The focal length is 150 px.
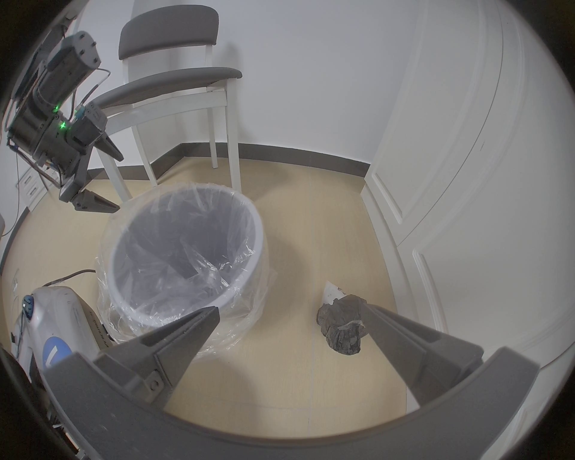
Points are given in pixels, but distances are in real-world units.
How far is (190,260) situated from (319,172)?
783 millimetres

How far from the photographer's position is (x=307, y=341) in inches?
12.29

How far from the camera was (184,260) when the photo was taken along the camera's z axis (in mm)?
264

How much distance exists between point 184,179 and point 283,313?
750 millimetres

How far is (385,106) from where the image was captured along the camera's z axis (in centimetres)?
55.2

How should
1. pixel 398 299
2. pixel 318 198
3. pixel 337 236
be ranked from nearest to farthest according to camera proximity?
pixel 398 299 → pixel 337 236 → pixel 318 198

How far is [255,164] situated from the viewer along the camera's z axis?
0.81 meters

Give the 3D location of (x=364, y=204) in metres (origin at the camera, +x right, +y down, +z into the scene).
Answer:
(0.367, -0.125, 0.687)

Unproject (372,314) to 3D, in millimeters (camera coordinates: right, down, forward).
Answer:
(50, 49, 78)

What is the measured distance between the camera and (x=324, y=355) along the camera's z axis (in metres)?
0.29

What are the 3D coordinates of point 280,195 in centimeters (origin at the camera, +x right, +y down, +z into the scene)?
(-3.1, -15.3, 65.2)

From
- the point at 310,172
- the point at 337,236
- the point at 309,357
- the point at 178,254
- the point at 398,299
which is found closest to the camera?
the point at 178,254

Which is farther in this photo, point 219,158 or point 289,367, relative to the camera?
point 219,158

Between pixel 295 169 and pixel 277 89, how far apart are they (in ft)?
1.37

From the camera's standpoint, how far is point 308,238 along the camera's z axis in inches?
20.24

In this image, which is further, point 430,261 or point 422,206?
point 422,206

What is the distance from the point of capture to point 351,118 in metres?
0.63

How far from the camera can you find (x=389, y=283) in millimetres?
430

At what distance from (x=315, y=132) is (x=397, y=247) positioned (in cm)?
66.6

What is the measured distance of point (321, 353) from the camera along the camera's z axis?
11.63 inches

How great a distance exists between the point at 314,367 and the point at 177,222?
16.25 inches

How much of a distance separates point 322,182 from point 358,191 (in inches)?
7.95

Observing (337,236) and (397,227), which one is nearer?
(397,227)
